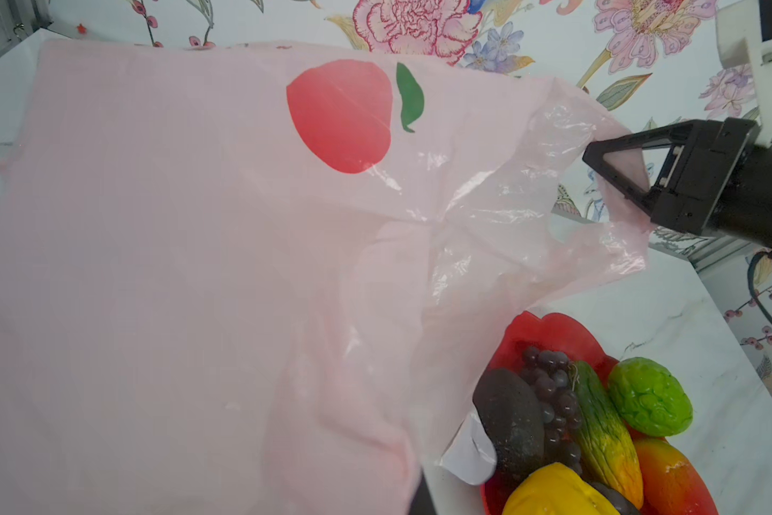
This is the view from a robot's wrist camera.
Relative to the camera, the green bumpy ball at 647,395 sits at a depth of 34.1 cm.
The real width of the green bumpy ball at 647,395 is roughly 6.1 cm.
